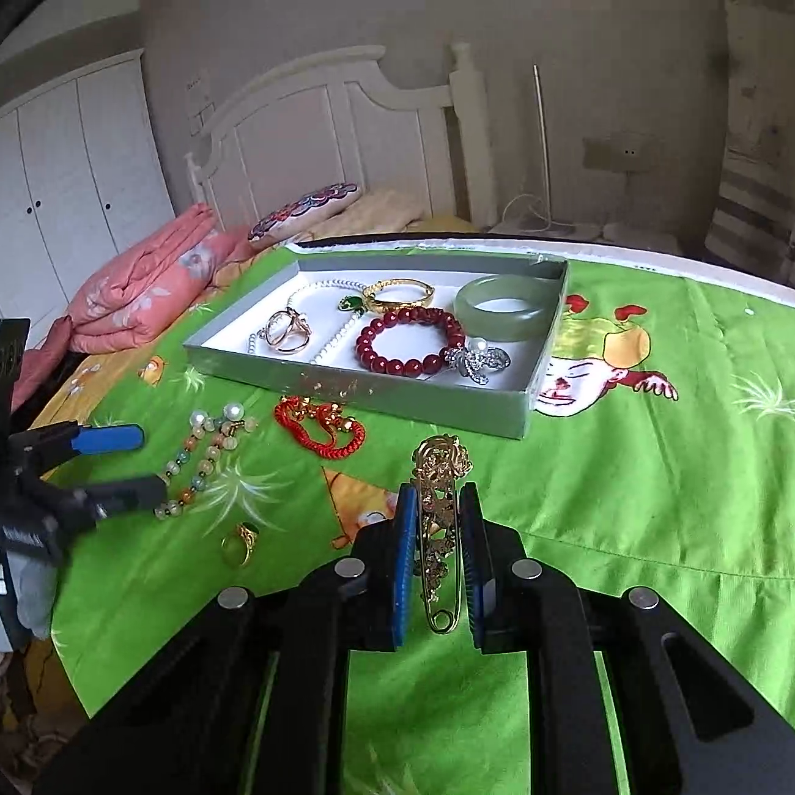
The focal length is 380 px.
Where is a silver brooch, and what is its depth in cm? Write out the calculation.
Location: (470, 360)
Opposite edges: (467, 377), (487, 343)
Apparent size = √((487 - 467)² + (377 - 343)²) = 39 px
Physical size ≈ 2.3 cm
Depth = focal length × physical size / apparent size = 380 × 2.3 / 39 = 22.4 cm
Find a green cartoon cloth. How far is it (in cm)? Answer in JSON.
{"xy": [721, 448], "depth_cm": 15.8}
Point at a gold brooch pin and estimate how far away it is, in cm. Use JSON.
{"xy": [440, 459], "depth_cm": 13.3}
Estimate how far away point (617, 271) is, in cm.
32.5
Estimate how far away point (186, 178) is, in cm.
142.2
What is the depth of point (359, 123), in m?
0.95
